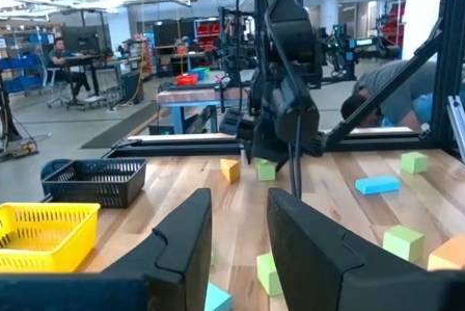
vertical distance from gripper axis to the green cube at 403,240 (gripper frame)? Answer in a sentence. Answer: Looking through the wrist camera, the vertical separation between the gripper's forward line and the green cube at 403,240 is 171 mm down.
Would the green cube at 403,240 remain out ahead of the end effector after it moves 510 mm forward? Answer: Nope.
Can you see if the green cube at 403,240 is left of the fingertips? Answer: Nope.
